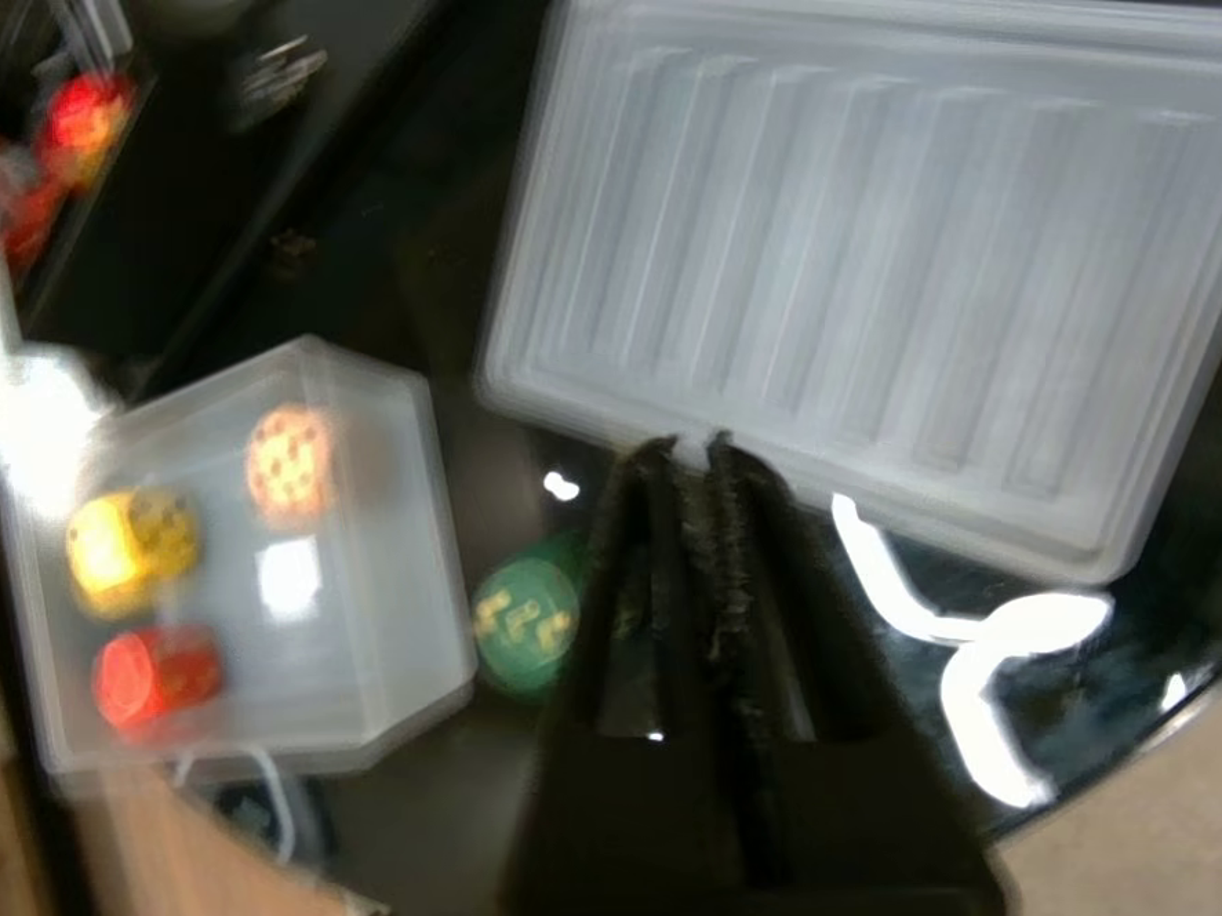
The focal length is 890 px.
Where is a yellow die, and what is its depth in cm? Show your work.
Position in the image: (128, 533)
Opposite edges: (70, 566), (196, 535)
Size in pixels = sqrt((196 - 70)^2 + (566 - 535)^2) = 130 px
Physical size ≈ 7.3 cm
Depth = focal length * physical size / size in pixels = 890 * 7.3 / 130 = 50.0 cm
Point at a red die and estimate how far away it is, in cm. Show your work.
Position in the image: (159, 673)
Opposite edges: (141, 630), (168, 711)
Size in pixels = sqrt((168 - 141)^2 + (711 - 630)^2) = 85 px
Physical size ≈ 5.0 cm
Depth = focal length * physical size / size in pixels = 890 * 5.0 / 85 = 52.4 cm
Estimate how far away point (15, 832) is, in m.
1.326
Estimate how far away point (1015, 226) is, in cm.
31.2
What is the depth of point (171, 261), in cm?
47.7
